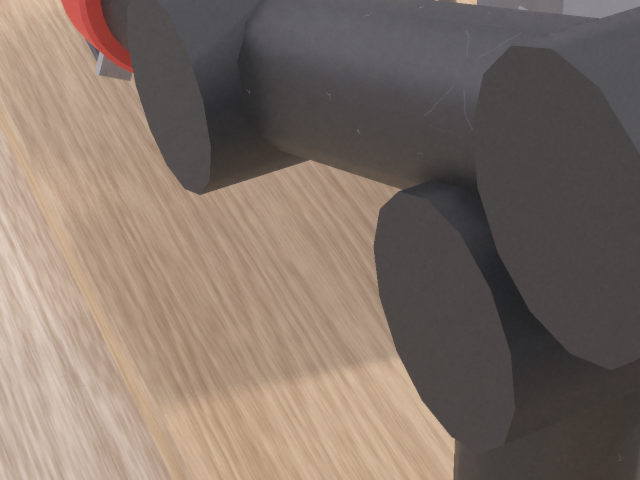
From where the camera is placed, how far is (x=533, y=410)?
429 millimetres

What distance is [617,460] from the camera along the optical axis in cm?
47.9

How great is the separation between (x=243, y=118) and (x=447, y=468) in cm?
20.4

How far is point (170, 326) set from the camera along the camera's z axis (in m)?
0.755

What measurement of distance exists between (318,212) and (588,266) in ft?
1.528

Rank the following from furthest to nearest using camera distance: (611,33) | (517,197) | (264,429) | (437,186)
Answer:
(264,429)
(437,186)
(517,197)
(611,33)

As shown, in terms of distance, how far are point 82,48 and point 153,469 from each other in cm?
89.9

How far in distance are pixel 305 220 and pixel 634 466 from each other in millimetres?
355

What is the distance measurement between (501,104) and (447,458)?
33.0 centimetres

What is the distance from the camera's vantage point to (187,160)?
0.587 meters

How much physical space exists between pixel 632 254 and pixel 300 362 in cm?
40.0

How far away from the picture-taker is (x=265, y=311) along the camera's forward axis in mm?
762

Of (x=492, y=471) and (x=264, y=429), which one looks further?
(x=264, y=429)

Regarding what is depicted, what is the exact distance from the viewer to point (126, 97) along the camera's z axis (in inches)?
36.13

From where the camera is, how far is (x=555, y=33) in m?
0.367

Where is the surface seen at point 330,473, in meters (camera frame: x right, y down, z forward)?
(0.005, 0.102, 0.675)

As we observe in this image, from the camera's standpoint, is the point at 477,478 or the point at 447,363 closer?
the point at 447,363

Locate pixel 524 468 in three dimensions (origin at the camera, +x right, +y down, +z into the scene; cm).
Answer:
(6.3, 7.0, 47.7)

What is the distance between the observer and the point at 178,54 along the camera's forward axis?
0.556 m

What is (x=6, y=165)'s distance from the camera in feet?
7.417

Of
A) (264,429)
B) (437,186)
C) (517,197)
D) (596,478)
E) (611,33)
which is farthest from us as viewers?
(264,429)

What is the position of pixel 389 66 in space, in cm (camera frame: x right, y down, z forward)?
(2.1, -5.2, 46.2)
